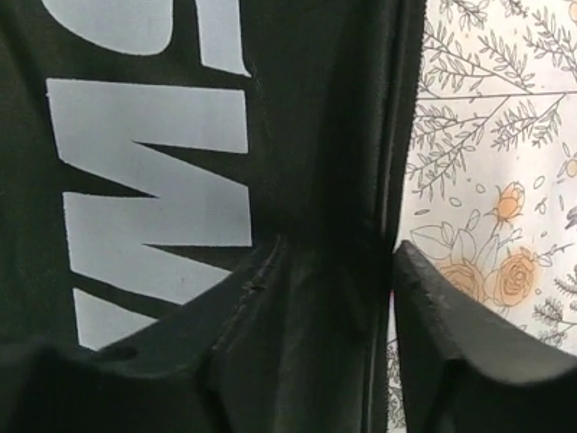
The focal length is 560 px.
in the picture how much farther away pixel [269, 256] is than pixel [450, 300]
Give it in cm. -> 3.2 cm
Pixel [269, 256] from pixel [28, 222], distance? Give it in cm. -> 8.0 cm
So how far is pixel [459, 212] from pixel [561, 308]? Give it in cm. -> 9.7 cm
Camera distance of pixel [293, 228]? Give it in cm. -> 18.7 cm
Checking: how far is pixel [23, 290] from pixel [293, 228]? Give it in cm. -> 8.1 cm
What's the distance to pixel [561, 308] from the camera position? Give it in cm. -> 28.7 cm
